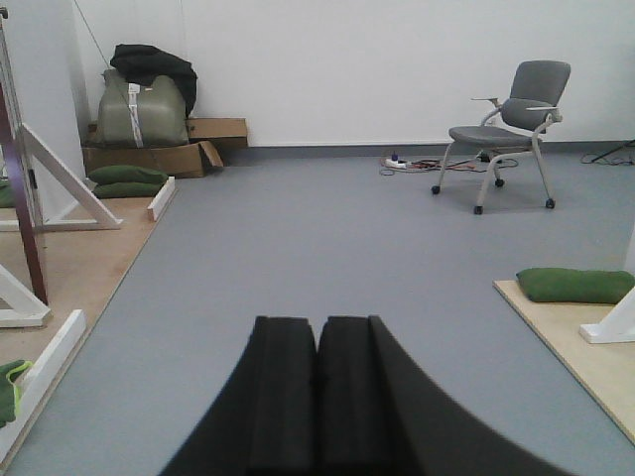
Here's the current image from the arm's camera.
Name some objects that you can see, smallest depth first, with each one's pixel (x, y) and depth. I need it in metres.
green cloth: [10, 394]; 1.199 m
plywood board: [606, 371]; 1.491 m
white wooden frame: [618, 325]; 1.591 m
white wooden frame: [26, 310]; 1.720 m
green sandbag: [540, 285]; 1.886 m
plywood board: [84, 269]; 2.140 m
white wooden frame: [102, 218]; 2.554 m
gray office chair: [537, 88]; 2.923 m
green sandbag: [110, 175]; 3.039 m
green sandbag: [119, 189]; 3.041 m
brown cardboard box: [185, 161]; 3.488 m
black jacket: [141, 64]; 3.505 m
white power strip: [390, 163]; 3.888 m

